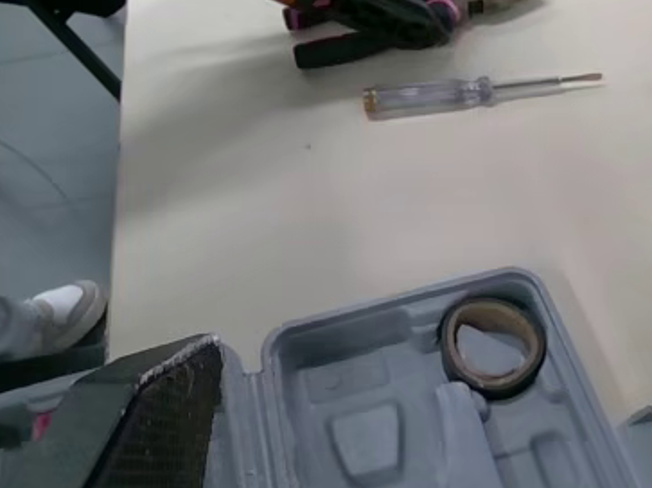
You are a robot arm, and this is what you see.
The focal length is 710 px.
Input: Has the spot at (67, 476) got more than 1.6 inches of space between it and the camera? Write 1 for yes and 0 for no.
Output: 1
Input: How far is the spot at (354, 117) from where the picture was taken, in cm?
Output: 39.5 centimetres.
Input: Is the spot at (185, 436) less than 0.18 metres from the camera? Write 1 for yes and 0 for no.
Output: 1
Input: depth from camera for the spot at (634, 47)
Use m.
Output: 0.391 metres.
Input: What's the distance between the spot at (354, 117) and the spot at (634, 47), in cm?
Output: 16.4 centimetres.
